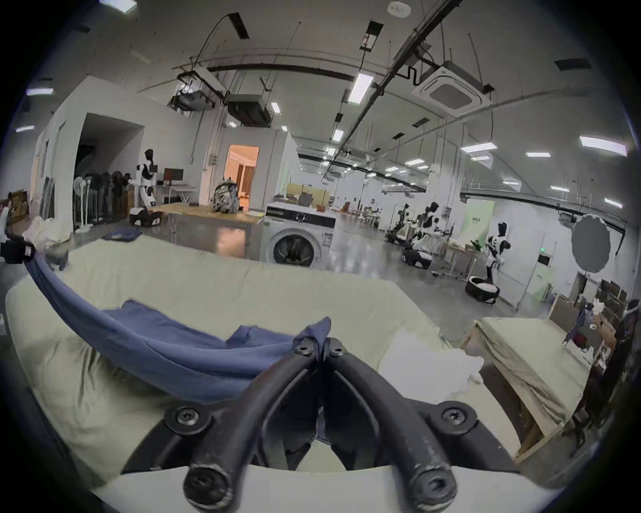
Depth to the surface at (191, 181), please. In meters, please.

I'd estimate 4.90 m.

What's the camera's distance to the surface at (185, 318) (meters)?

0.47 m.

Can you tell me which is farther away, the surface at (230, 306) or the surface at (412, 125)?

Farther: the surface at (412, 125)

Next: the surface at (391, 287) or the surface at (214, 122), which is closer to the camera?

The surface at (391, 287) is the nearer one.

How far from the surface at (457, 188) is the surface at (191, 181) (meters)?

Close to 9.06 m.

